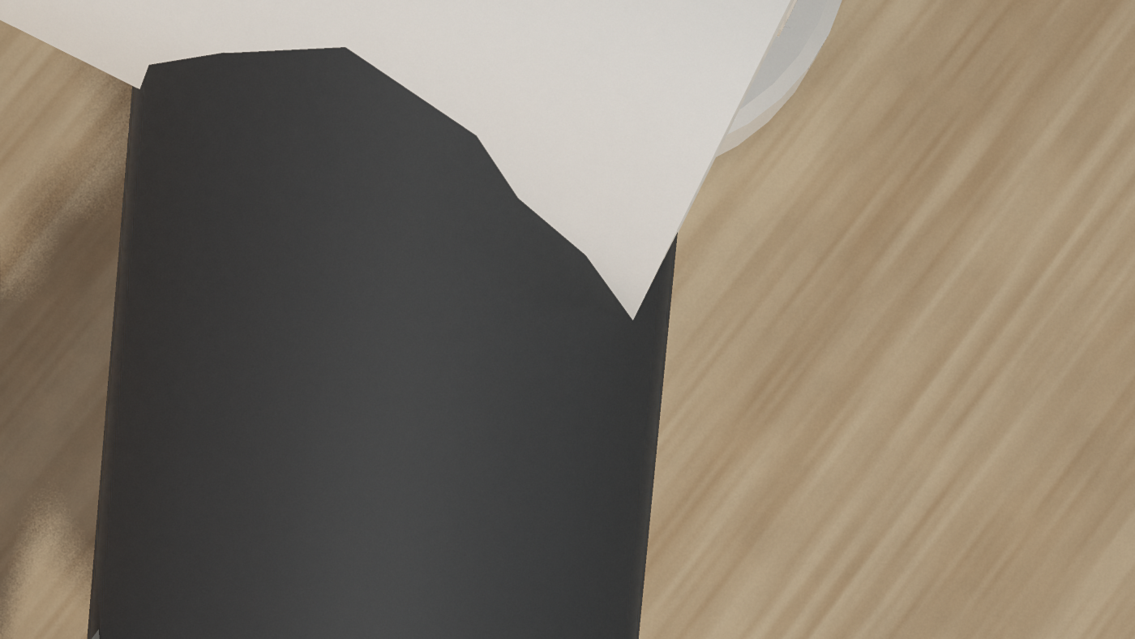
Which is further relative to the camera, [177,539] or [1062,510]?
[1062,510]

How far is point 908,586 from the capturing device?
0.733 metres

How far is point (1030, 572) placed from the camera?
2.414ft

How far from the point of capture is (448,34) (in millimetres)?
323

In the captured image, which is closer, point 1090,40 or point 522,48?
point 522,48

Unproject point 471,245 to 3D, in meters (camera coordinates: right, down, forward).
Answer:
(-0.012, -0.009, 0.332)

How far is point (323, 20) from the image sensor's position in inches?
12.89

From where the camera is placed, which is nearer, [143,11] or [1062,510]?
[143,11]

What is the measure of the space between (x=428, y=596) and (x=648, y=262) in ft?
0.168

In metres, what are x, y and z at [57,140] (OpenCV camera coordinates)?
(-0.145, -0.051, 0.742)

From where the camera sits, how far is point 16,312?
73.3 centimetres

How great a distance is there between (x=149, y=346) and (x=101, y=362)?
39.3cm

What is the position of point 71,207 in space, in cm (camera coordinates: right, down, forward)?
(-14.1, -3.2, 73.9)

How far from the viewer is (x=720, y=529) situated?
0.733m

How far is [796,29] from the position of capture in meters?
0.722

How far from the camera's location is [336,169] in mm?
330

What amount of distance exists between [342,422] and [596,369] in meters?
0.036

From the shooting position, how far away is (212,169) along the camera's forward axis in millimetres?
337

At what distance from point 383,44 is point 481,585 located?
71mm

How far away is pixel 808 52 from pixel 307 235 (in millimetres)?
409
